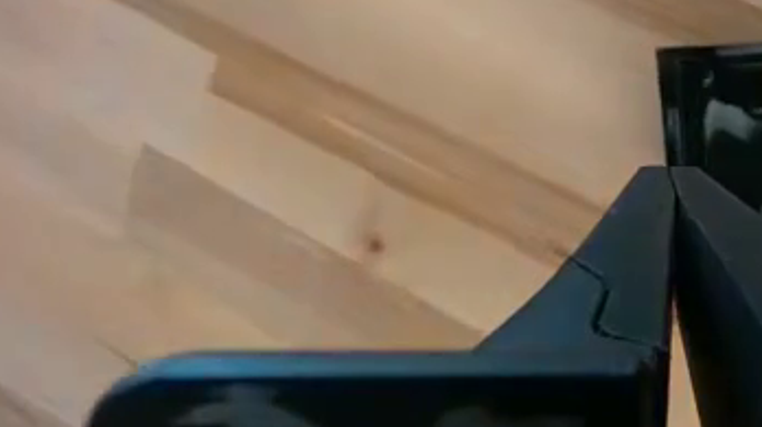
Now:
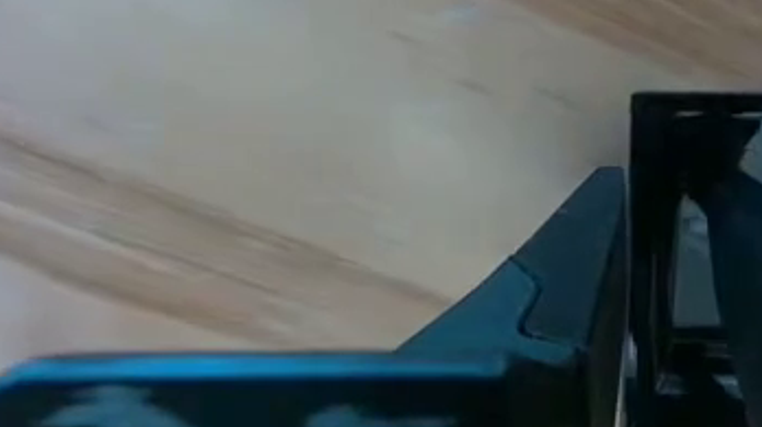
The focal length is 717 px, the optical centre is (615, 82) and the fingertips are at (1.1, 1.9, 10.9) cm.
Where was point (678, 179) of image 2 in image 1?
[695, 103]
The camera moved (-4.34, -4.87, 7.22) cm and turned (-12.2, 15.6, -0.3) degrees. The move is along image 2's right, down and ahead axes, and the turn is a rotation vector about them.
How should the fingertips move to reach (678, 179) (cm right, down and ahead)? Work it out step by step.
Same point in image 1: (695, 103)
Lens distortion: small
With the camera's turn undone = (695, 103) rotated by (12.2, -15.6, 0.3) degrees = (498, -53)
Disparity in y = -53 - 179 = -232 px
Pixels from centre = -53 - 82 = -135 px
Depth = (focal length × move down - pixels from centre × move ahead) / disparity = (717 × (-4.87) - (-135) × 7.22) / (-232) = (-3491.79 - (-974.7)) / (-232) = -2517.09 / (-232) = 10.8 cm
Right of the camera = (x - centre x) × depth / focal length = (678 - 615) × 10.8 / 717 = 0.9 cm
Down from the camera = (y - centre y) × depth / focal length = (179 - 82) × 10.8 / 717 = 1.5 cm
Offset = (right, down, depth) - fingertips = (0.9, 1.5, 10.8) - (1.1, 1.9, 10.9) = (-0.2, -0.4, -0.1) cm
Would closing now pinch that exact spot? yes
